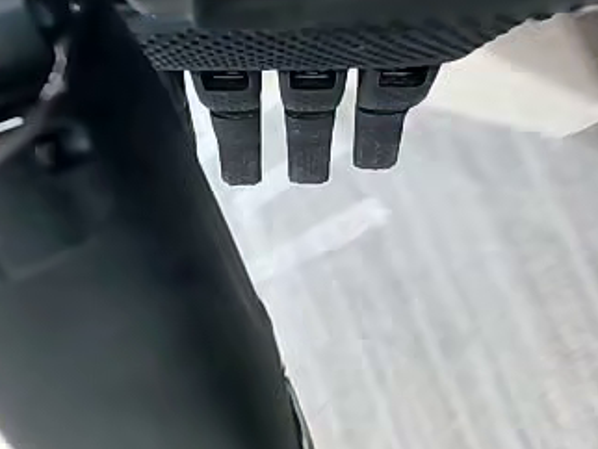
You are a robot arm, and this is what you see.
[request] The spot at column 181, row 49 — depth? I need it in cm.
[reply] 8.4
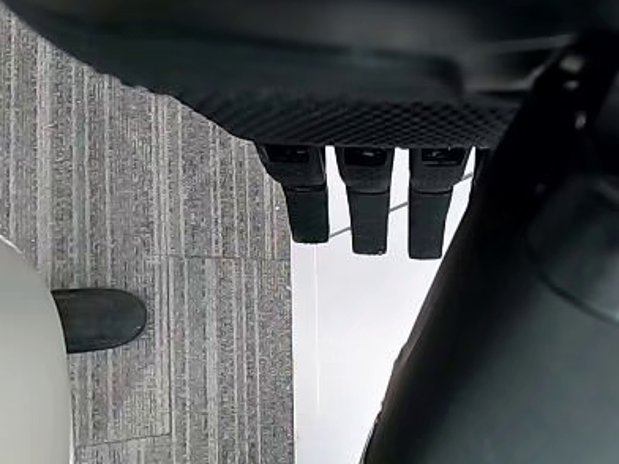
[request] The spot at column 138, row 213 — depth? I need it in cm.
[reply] 60.4
